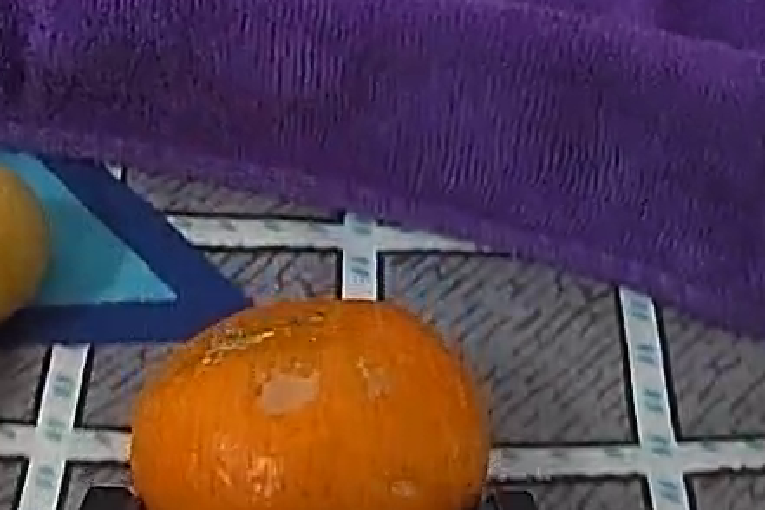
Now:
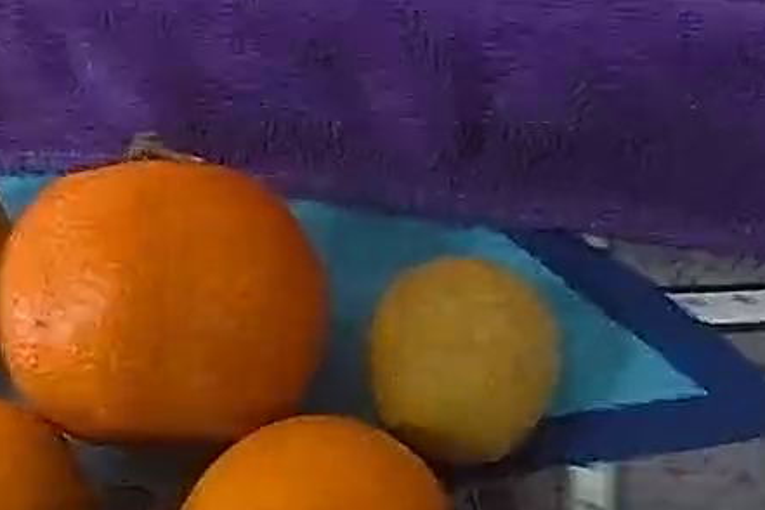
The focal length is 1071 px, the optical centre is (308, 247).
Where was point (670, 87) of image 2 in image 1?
[160, 32]
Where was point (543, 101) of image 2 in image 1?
[64, 41]
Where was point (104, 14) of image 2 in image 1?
out of view
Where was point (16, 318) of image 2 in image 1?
out of view
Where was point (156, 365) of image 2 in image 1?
out of view
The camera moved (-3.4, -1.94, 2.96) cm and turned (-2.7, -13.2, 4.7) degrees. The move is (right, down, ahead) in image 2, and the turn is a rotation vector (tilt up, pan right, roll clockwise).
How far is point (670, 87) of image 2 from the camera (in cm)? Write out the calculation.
In image 1: (160, 32)
Lens distortion: too large to triangulate
Depth: about 12.7 cm
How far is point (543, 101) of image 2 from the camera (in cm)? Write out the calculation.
In image 1: (64, 41)
Lens distortion: too large to triangulate
Depth: about 13.6 cm
